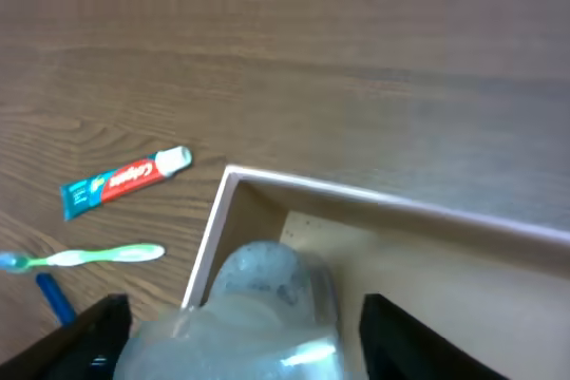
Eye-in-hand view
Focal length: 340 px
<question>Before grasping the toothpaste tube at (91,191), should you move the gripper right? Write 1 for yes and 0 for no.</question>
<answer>0</answer>
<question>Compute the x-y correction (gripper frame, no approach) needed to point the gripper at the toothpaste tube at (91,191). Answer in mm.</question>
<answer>left by 138 millimetres; down by 62 millimetres</answer>
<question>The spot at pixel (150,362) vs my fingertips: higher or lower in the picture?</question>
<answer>lower</answer>
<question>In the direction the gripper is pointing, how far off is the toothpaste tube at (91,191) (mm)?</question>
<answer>213 millimetres</answer>
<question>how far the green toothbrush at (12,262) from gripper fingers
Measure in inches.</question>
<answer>12.5 inches</answer>
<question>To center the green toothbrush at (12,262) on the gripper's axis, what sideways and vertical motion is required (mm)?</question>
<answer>left by 218 millimetres; down by 127 millimetres</answer>
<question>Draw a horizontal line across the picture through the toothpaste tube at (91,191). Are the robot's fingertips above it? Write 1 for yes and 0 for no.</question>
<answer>0</answer>
